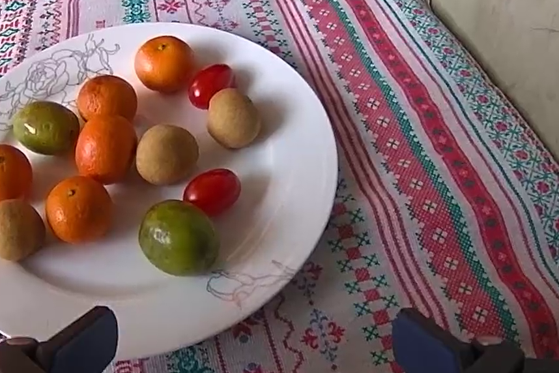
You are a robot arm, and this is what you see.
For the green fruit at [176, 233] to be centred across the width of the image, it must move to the right.
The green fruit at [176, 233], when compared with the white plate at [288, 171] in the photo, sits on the left.
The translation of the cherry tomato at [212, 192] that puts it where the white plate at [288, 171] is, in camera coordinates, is 1.3 in to the right, 0.4 in up and 0.7 in forward.
